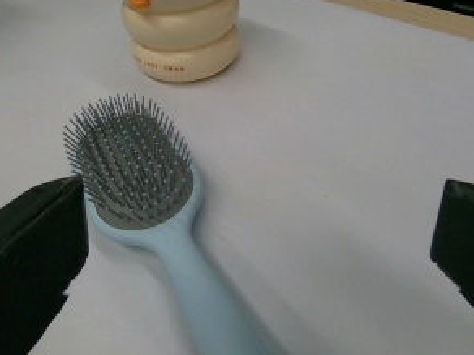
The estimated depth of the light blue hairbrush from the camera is 0.207 m.
